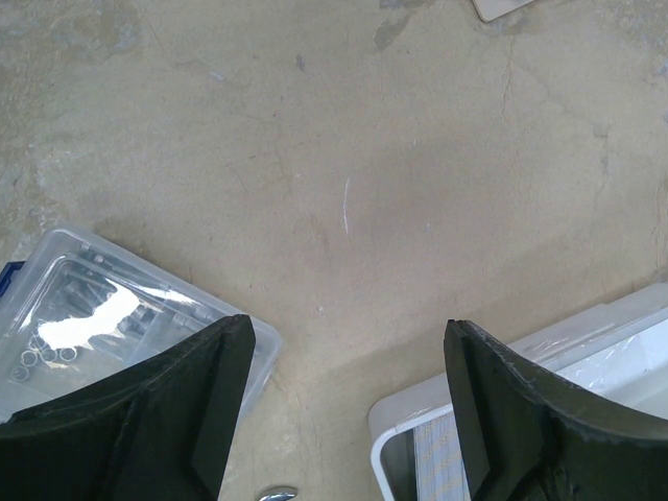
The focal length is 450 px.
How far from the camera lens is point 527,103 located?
316mm

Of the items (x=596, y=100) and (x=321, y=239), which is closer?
(x=321, y=239)

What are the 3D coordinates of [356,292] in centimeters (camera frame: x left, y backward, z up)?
(-1.6, -30.0, -2.8)

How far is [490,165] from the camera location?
31.2 centimetres

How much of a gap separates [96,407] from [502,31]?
34.0cm

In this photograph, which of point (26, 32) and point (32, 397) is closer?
point (32, 397)

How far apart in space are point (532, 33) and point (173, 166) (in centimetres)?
26.8

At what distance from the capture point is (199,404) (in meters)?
0.105

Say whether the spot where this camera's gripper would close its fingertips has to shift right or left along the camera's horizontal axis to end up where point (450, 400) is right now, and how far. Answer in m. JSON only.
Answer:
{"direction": "right", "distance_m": 0.062}

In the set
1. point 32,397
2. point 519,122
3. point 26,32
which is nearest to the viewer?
point 32,397

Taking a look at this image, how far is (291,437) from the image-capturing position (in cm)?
29.5

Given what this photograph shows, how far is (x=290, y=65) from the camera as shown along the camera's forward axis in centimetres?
29.5

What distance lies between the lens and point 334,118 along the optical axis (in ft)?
0.978

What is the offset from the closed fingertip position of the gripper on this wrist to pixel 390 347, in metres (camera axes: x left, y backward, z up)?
(-0.035, -0.155, -0.040)

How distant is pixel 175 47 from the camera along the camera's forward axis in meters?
0.286

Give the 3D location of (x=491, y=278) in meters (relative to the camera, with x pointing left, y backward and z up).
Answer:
(-0.113, -0.313, -0.020)

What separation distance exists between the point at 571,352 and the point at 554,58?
213 millimetres

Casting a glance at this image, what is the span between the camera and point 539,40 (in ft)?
1.041

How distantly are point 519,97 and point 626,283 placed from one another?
0.165 metres

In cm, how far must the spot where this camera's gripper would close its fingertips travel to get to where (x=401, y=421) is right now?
12.5

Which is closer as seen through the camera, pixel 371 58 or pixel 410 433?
pixel 410 433

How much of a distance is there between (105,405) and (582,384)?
335 mm

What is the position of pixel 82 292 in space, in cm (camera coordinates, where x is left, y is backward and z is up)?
(13.1, -24.5, -2.2)

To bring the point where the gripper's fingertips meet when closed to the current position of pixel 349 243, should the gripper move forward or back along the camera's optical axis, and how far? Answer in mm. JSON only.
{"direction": "forward", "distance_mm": 151}

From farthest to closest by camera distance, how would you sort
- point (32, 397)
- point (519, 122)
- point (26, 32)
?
point (519, 122) > point (26, 32) > point (32, 397)

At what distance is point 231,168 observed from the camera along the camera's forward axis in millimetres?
290

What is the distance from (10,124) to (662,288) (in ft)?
1.459
